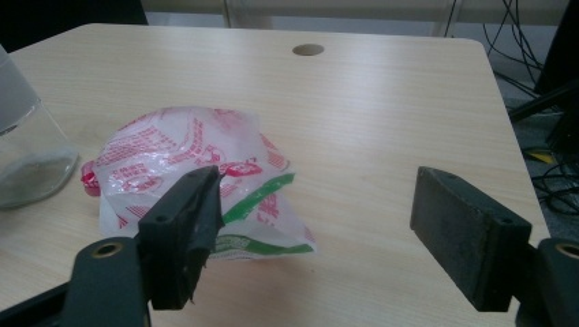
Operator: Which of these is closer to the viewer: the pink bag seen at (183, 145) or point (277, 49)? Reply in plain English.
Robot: Closer: the pink bag seen at (183, 145)
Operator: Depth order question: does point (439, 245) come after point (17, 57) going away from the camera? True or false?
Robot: False.
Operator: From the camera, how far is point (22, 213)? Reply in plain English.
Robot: Estimated at 24.8 cm.
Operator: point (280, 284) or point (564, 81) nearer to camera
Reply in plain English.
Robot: Point (280, 284) is the nearer one.
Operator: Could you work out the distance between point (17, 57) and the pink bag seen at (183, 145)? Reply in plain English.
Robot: About 56.6 cm.
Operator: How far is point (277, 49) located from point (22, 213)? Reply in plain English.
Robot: Estimated: 37.9 cm.
